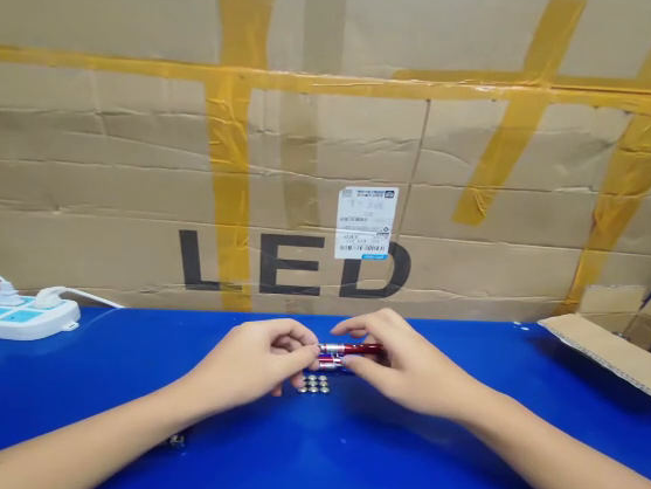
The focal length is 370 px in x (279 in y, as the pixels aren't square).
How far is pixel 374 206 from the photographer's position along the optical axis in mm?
507

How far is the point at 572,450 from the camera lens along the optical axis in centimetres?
22.5

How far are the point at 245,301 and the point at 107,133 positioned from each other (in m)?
0.32

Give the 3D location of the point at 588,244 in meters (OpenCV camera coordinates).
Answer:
(0.387, 0.004, 0.560)

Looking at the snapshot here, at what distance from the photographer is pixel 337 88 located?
46.5 cm

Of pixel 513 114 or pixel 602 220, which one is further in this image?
pixel 602 220

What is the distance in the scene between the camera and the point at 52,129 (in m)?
0.45

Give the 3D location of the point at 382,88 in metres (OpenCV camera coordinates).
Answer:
(0.063, -0.226, 0.465)

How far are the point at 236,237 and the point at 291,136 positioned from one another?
7.14 inches

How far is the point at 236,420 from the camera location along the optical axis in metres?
0.31

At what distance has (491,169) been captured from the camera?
495 mm

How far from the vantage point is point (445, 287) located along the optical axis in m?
0.56

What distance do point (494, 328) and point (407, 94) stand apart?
467 millimetres

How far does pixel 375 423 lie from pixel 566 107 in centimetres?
51.0

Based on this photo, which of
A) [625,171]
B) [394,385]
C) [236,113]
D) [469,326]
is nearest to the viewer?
[394,385]

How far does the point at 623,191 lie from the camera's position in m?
0.53

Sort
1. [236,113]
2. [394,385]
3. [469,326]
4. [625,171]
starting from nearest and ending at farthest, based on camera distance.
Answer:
[394,385] < [236,113] < [625,171] < [469,326]

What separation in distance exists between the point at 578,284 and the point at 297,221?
1.489ft

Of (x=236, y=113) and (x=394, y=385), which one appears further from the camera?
(x=236, y=113)

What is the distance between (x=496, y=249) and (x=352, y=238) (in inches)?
8.33

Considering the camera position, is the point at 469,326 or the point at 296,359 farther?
the point at 469,326

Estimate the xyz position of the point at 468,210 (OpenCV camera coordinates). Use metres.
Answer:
(0.189, -0.056, 0.513)

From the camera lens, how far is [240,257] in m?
0.53
